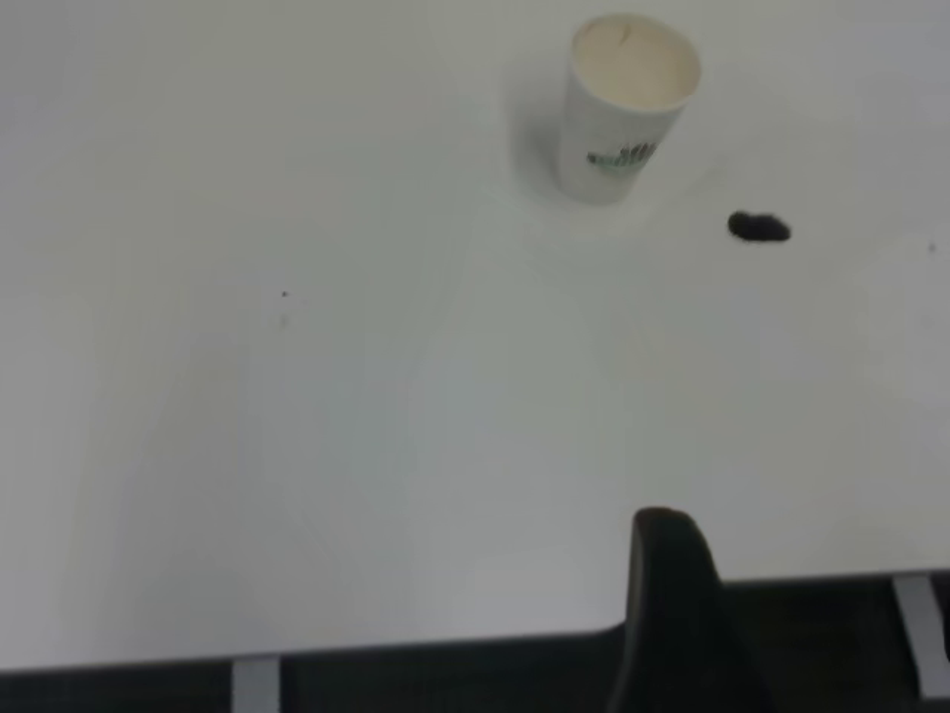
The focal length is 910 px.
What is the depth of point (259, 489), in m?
0.54
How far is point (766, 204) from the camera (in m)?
0.68
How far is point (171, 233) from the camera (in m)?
0.61
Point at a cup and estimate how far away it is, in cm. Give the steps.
Pixel: (634, 67)
Endpoints: (565, 102), (677, 117)
Apparent size = sqrt((677 - 565)^2 + (117 - 102)^2) = 113 px
Physical size ≈ 7.3 cm
Depth = focal length * physical size / apparent size = 910 * 7.3 / 113 = 58.8 cm
